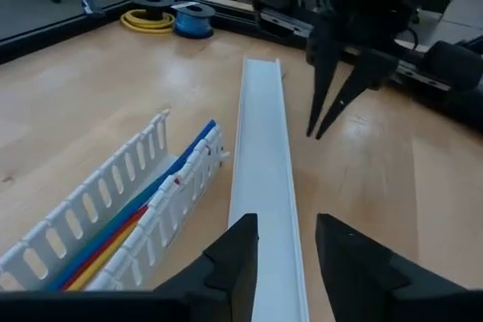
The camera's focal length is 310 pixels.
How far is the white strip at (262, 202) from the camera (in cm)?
25.7
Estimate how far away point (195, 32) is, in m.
0.476
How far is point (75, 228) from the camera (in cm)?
18.8
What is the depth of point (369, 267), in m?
0.068
